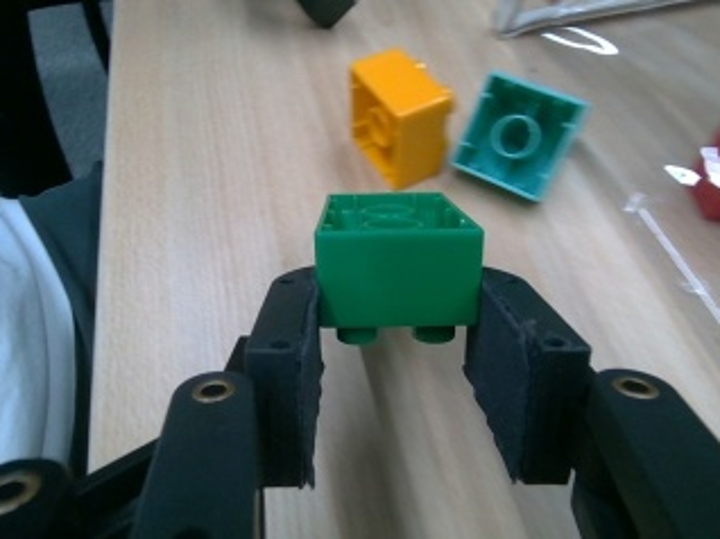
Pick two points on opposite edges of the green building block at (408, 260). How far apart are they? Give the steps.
True span ≈ 3.0 cm
Endpoints: (315, 260), (481, 260)
Apparent span = 481 − 315 = 166 px
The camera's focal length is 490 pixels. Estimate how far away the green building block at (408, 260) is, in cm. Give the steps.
Depth = focal length × true span / apparent span = 490 × 3.0 / 166 = 8.9 cm
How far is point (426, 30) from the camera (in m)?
0.224
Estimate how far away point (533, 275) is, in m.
0.149
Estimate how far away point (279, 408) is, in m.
0.071
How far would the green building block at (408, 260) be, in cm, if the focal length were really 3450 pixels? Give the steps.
Depth = focal length × true span / apparent span = 3450 × 3.0 / 166 = 62.3 cm
